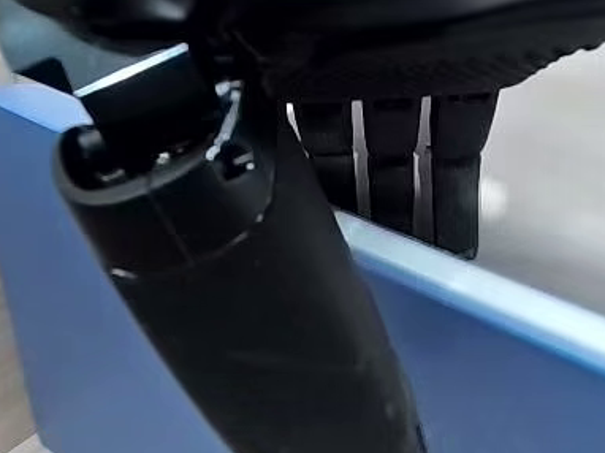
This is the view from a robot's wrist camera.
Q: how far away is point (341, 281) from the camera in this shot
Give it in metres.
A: Its depth is about 0.070 metres.
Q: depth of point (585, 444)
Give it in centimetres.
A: Roughly 9.8 centimetres from the viewpoint.
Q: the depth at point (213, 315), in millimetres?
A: It's 64 millimetres away.
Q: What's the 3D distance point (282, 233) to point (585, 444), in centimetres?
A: Approximately 8.4 centimetres.
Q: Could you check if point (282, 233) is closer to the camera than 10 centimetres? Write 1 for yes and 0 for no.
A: 1
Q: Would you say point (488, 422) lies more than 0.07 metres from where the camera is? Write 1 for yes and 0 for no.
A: 1
